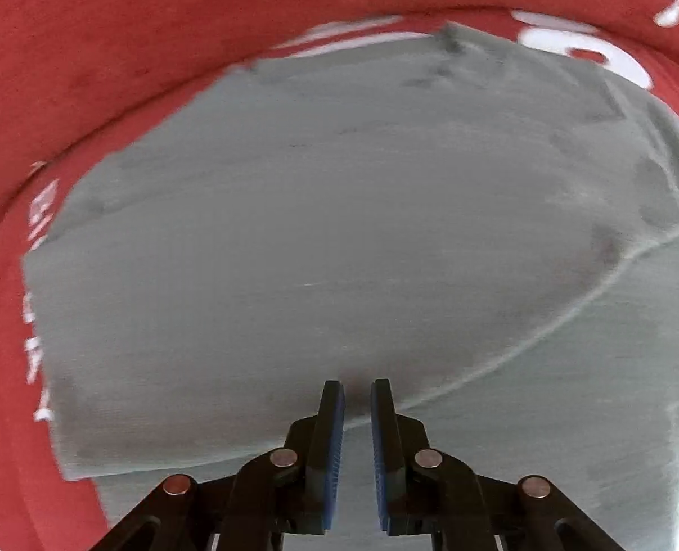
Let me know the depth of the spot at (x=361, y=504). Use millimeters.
105 mm
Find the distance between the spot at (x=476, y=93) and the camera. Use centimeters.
17.3 cm
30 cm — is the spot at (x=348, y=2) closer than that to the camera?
Yes
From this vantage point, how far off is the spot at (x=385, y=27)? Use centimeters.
19.4 cm
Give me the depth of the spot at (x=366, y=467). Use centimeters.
11.0 cm
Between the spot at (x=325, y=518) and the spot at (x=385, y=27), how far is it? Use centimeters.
26.2 cm
